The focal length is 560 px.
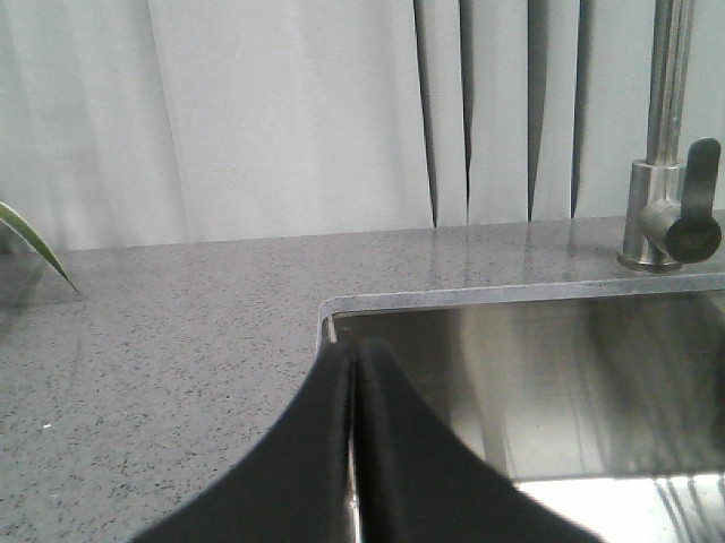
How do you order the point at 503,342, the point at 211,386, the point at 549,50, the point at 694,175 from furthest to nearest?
the point at 549,50
the point at 503,342
the point at 694,175
the point at 211,386

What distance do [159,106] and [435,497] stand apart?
57.8 centimetres

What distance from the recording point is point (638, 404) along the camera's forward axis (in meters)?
0.494

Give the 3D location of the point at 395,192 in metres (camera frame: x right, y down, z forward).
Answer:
(0.057, -0.063, 0.614)

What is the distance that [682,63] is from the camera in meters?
0.432

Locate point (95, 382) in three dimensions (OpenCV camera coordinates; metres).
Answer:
(-0.162, 0.087, 0.368)

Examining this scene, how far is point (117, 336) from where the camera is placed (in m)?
0.430

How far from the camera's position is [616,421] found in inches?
19.70

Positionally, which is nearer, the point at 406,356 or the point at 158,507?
the point at 158,507

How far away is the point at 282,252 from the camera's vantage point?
0.579 metres

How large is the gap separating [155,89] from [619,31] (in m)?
0.468

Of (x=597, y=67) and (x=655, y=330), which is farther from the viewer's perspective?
(x=597, y=67)

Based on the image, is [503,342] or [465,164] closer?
[503,342]

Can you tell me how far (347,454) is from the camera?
0.090 meters

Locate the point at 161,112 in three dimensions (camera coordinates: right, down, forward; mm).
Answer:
(-189, -142, 581)

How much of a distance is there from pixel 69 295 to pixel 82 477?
266mm

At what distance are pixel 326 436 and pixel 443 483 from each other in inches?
0.76

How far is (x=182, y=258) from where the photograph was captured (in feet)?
1.916

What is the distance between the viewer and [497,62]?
56.8 cm

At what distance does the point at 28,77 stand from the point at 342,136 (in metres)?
0.321

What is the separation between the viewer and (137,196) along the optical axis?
61.0 cm

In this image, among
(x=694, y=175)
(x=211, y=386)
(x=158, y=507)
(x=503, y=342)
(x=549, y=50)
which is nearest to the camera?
(x=158, y=507)

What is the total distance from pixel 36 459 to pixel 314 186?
38.3 centimetres
